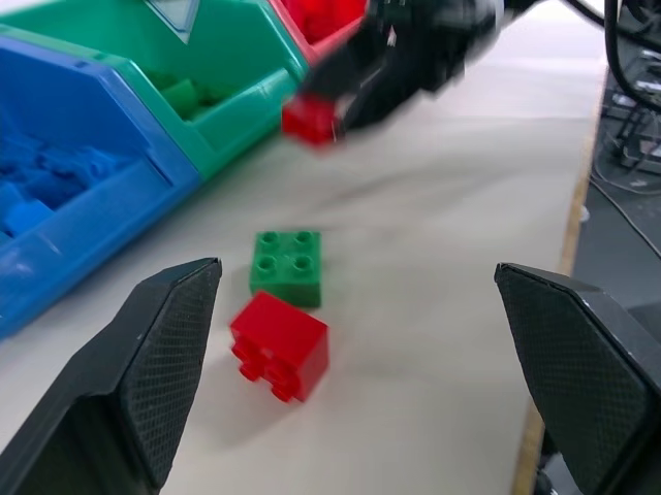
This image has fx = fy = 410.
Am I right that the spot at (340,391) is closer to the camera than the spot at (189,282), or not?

no

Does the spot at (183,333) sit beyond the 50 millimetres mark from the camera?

yes

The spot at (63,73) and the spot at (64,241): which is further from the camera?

spot at (63,73)

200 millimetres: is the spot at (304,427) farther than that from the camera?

no

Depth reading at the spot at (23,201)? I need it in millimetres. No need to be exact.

200

